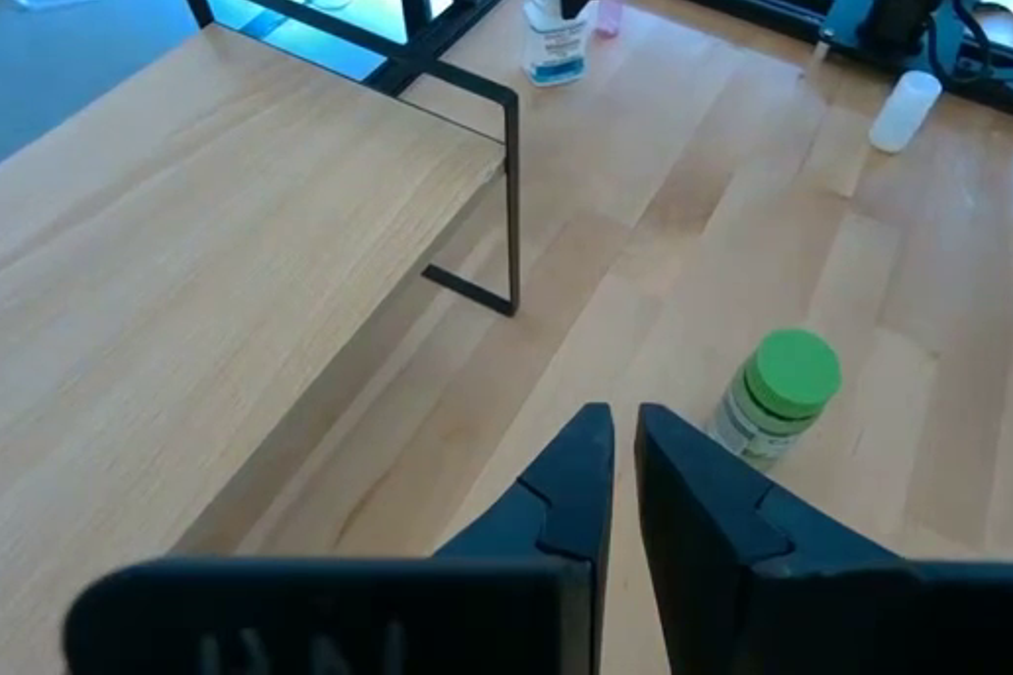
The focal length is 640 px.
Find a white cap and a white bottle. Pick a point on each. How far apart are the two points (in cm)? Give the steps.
White cap: pixel (915, 95), depth ~ 51.7 cm
White bottle: pixel (556, 38), depth ~ 53.6 cm
Offset in the image plane ~ 30.0 cm
Depth offset = 53.6 - 51.7 = 1.9 cm
Distance = sqrt(offset in the image plane**2 + depth offset**2) = sqrt(30.0**2 + 1.9**2) = 30.1 cm
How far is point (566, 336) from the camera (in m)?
0.44
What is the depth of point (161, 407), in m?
0.23
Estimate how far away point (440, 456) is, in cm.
38.6
